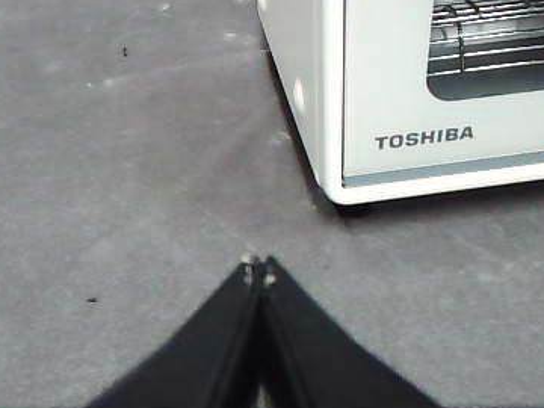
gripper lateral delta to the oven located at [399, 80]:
Right: 2.0 in.
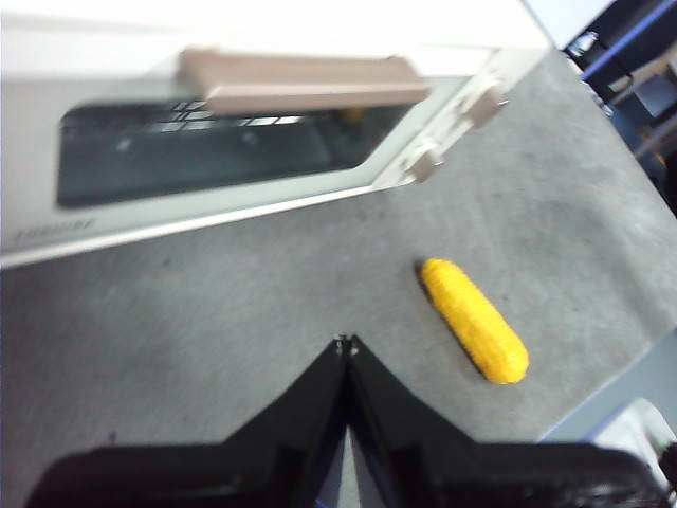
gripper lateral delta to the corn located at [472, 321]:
Right: 4.4 in.
